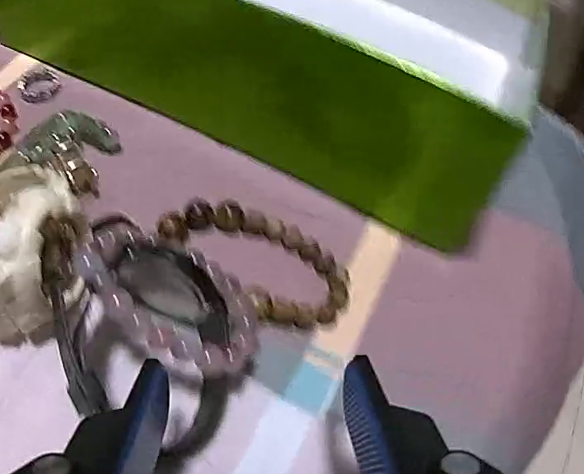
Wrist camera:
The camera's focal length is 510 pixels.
[INFO] point [279, 276] vs point [150, 119] nearer: point [279, 276]
[INFO] point [415, 215] / point [196, 80] distance (metres): 0.10
[INFO] distance camera to point [415, 215] (metres): 0.20
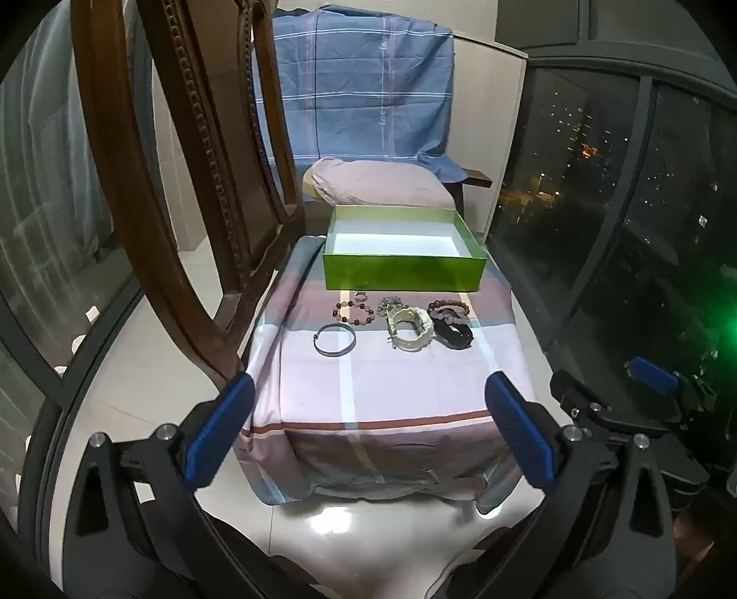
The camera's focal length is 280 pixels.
[INFO] point [442, 111] vs point [415, 464] nearer: point [415, 464]
[INFO] point [316, 188] / point [187, 431] distance (metres): 0.68
[INFO] distance camera to point [553, 243] (metres): 0.95
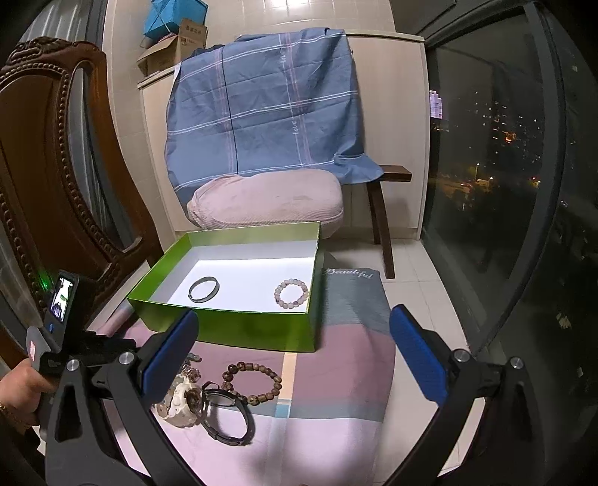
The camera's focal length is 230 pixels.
[INFO] point [381, 350] vs point [422, 275] nearer: point [381, 350]
[INFO] point [381, 350] / point [264, 235] distance (metres): 0.27
[INFO] distance camera to point [378, 243] (metres): 1.18
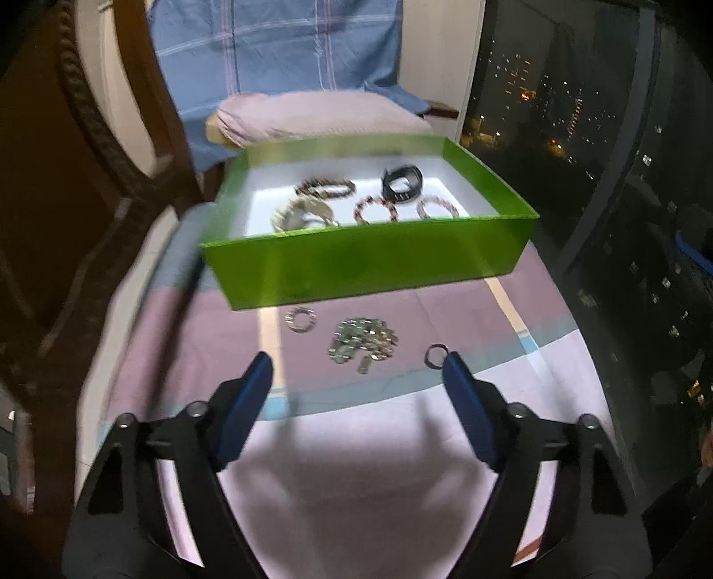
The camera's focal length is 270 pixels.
[INFO] point [393, 387] vs point [482, 441] nearer: point [482, 441]
[INFO] point [561, 266] / point [395, 438] distance (metres): 0.80
[INFO] distance camera to point [558, 315] (metres): 0.22
